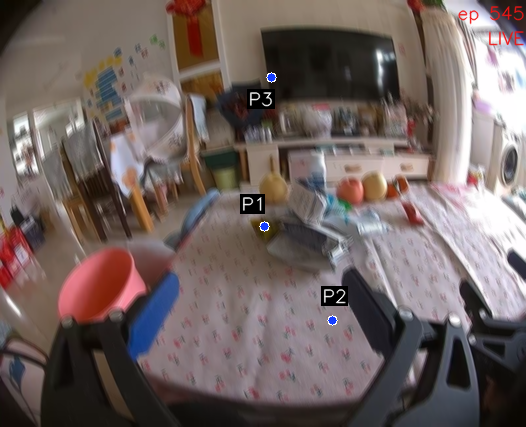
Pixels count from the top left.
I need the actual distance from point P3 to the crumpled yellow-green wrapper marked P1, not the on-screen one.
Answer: 1553 mm
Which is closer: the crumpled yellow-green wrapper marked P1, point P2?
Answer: point P2
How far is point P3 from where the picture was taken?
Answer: 1419 mm
